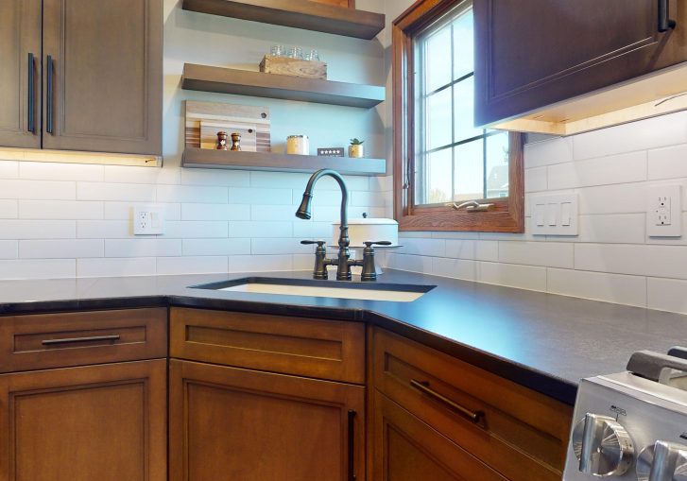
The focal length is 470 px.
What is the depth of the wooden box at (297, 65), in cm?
208.8
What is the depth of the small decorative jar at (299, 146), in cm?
210.9
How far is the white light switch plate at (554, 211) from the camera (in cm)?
140.1
